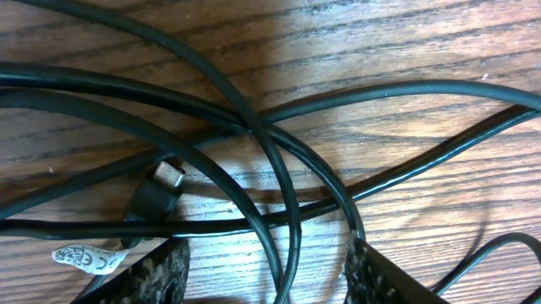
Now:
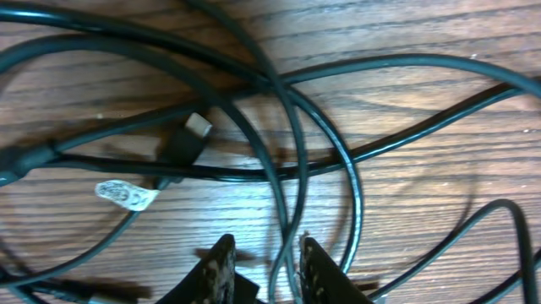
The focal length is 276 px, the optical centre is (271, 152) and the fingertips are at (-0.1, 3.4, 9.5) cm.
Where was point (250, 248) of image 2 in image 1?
[242, 293]
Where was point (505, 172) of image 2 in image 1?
[521, 196]
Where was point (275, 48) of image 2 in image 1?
[255, 81]
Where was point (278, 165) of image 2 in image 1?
[266, 208]
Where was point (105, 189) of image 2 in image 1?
[63, 255]
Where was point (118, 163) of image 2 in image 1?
[75, 227]
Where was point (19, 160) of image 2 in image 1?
out of view
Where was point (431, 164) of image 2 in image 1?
[439, 194]
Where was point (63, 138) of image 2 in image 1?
[5, 203]
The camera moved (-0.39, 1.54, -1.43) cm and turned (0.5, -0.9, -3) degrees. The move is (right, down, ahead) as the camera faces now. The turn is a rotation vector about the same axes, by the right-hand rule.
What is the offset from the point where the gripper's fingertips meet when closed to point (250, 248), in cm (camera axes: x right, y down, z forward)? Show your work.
Match in image 1: (242, 293)
Lens distortion: small
Without the rotation = (242, 293) rotated by (-0.5, 0.9, 3) degrees = (239, 294)
Parallax in y = 294 - 248 = 46 px
Pixels from centre = 294 - 152 = 142 px
Depth = (focal length * move down - pixels from centre * move ahead) / parallax = (276 * 1.54 - 142 * (-1.43)) / 46 = (425.04 - (-203.06)) / 46 = 628.1 / 46 = 13.7 cm
Right of the camera = (x - centre x) * depth / focal length = (250 - 271) * 13.7 / 276 = -1.0 cm
Down from the camera = (y - centre y) * depth / focal length = (248 - 152) * 13.7 / 276 = 4.8 cm
Offset = (right, down, depth) - fingertips = (-1.0, 4.8, 13.7) - (-0.1, 3.4, 9.5) = (-0.9, 1.4, 4.2) cm
If I closed now, would that point be between the fingertips? no
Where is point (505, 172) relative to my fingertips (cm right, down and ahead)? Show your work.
Match in image 1: (521, 196)
Lens distortion: small
Without the rotation = (521, 196) rotated by (-0.5, 0.9, 3) degrees = (527, 212)
Parallax in y = 212 - 172 = 40 px
Pixels from centre = 212 - 152 = 60 px
Depth = (focal length * move down - pixels from centre * move ahead) / parallax = (276 * 1.54 - 60 * (-1.43)) / 40 = (425.04 - (-85.8)) / 40 = 510.84 / 40 = 12.8 cm
Right of the camera ≈ 11.1 cm
Down from the camera ≈ 0.9 cm
Offset = (right, down, depth) - fingertips = (11.1, 0.9, 12.8) - (-0.1, 3.4, 9.5) = (11.2, -2.5, 3.3) cm
If I closed now, would that point be between the fingertips? no
